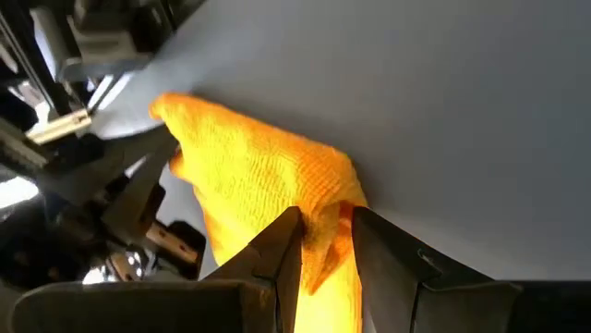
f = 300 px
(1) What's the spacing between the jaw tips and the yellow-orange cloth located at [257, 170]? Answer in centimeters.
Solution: About 3.8cm straight-line.
